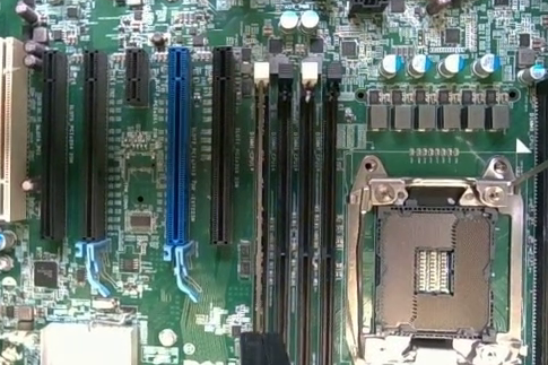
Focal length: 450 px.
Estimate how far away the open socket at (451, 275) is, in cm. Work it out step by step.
Real size ≈ 7.7 cm
Edge pixels: (347, 275), (522, 275)
Apparent size = 522 - 347 = 175 px
Depth = focal length * real size / apparent size = 450 * 7.7 / 175 = 19.8 cm
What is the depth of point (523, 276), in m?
0.20
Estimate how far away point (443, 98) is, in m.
0.20
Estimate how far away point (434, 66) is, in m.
0.20
